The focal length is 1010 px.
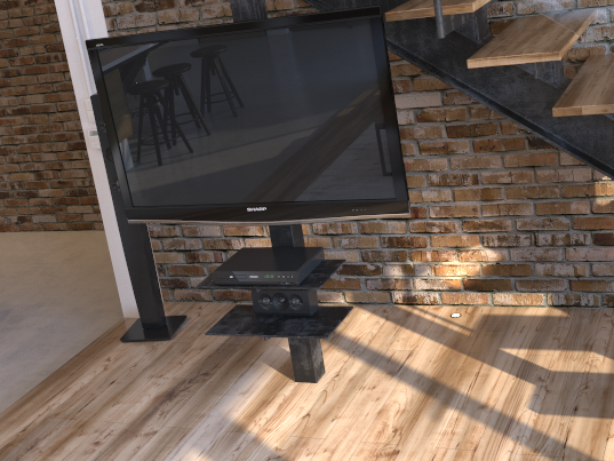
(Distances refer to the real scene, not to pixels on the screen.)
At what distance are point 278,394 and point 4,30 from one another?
171 inches

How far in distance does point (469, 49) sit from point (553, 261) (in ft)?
3.76

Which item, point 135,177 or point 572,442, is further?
point 135,177

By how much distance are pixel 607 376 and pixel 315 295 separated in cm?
115

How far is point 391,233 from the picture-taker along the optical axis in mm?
4734

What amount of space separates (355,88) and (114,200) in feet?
5.50

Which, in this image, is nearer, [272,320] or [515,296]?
[272,320]

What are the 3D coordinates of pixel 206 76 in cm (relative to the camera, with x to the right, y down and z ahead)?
(-37, -57, 373)

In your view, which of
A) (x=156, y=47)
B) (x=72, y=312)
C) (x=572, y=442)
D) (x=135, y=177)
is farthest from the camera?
(x=72, y=312)

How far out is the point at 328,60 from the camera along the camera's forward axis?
352cm

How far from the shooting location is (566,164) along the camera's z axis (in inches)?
170

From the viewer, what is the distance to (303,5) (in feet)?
14.8

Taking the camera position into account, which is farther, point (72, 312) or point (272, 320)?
point (72, 312)

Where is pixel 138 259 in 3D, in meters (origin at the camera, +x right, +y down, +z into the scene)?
(-0.81, 0.14, 4.84)

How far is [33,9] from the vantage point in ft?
23.5

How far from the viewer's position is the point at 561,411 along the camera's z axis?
370cm

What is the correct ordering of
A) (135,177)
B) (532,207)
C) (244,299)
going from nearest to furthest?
1. (135,177)
2. (532,207)
3. (244,299)

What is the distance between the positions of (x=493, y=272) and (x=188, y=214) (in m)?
1.47

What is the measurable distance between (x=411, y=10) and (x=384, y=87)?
271mm

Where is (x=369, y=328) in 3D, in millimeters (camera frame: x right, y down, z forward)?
(285, 447, 4638)

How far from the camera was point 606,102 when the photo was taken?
3311 mm

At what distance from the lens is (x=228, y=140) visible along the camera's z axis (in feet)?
12.5

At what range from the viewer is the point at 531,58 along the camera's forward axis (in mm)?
3322
